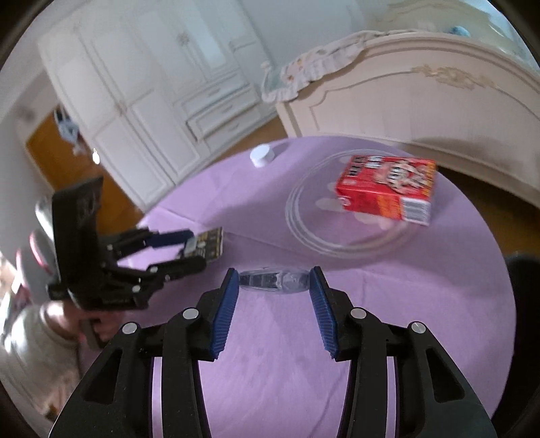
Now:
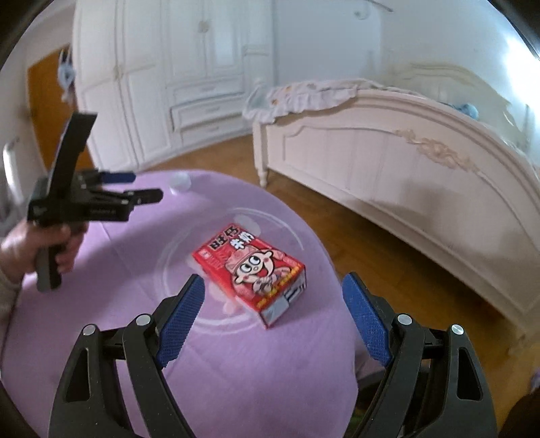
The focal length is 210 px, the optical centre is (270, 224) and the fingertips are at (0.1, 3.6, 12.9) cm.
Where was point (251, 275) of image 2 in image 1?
[404, 179]
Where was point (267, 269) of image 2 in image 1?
[412, 171]
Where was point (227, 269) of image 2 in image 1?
[380, 183]
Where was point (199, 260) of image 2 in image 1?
[347, 189]
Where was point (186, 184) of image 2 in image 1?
[270, 153]
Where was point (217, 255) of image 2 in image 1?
[363, 178]
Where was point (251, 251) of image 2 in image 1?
[389, 165]
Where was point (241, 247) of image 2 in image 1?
[379, 166]
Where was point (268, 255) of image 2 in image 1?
[404, 163]
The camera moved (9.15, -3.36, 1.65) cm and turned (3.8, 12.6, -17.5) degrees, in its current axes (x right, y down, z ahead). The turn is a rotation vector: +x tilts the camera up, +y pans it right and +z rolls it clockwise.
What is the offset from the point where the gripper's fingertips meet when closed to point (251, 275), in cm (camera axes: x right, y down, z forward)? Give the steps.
Match in image 1: (404, 179)
Lens distortion: too large to triangulate
Estimated depth ~ 14.5 cm
Right of the camera = (x - centre x) * depth / focal length = (251 - 270) * 14.5 / 210 = -1.3 cm
Down from the camera = (y - centre y) * depth / focal length = (275 - 224) * 14.5 / 210 = 3.5 cm
From the fingertips = (right, down, depth) - fingertips = (-1.3, 3.5, 14.5) - (0.1, 3.6, 12.9) = (-1.4, -0.1, 1.6) cm
Between the fingers? no
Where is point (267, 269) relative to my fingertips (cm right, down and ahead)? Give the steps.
Match in image 1: (412, 171)
Lens distortion: too large to triangulate
Estimated depth ~ 14.7 cm
Right of the camera = (x - centre x) * depth / focal length = (267 - 270) * 14.7 / 210 = -0.2 cm
Down from the camera = (y - centre y) * depth / focal length = (269 - 224) * 14.7 / 210 = 3.1 cm
From the fingertips = (right, down, depth) - fingertips = (-0.2, 3.1, 14.7) - (0.1, 3.6, 12.9) = (-0.3, -0.5, 1.8) cm
Between the fingers? no
